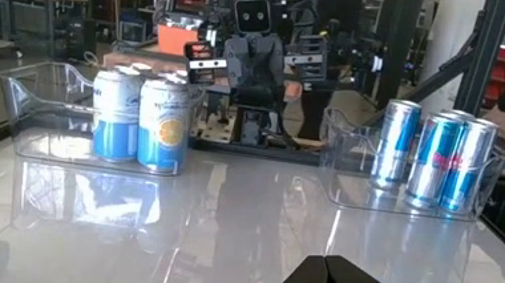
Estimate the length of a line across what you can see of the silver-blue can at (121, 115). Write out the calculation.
Real size ~ 5.9 cm
Endpoints: (95, 114), (138, 117)
Size in pixels = sqrt((138 - 95)**2 + (117 - 114)**2) = 43 px
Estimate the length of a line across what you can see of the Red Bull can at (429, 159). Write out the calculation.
Real size ~ 5.3 cm
Endpoints: (416, 156), (450, 165)
Size in pixels = sqrt((450 - 416)**2 + (165 - 156)**2) = 35 px
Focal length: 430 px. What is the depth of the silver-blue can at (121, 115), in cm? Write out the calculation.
Depth = focal length * real size / size in pixels = 430 * 5.9 / 43 = 59.0 cm
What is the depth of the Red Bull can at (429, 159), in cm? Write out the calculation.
Depth = focal length * real size / size in pixels = 430 * 5.3 / 35 = 65.1 cm
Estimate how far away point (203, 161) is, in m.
0.658
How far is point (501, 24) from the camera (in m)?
0.703
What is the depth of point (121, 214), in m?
0.471
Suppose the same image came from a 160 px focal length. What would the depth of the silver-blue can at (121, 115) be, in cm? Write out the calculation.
Depth = focal length * real size / size in pixels = 160 * 5.9 / 43 = 22.0 cm
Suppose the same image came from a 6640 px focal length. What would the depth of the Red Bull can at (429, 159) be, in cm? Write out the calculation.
Depth = focal length * real size / size in pixels = 6640 * 5.3 / 35 = 1005.5 cm
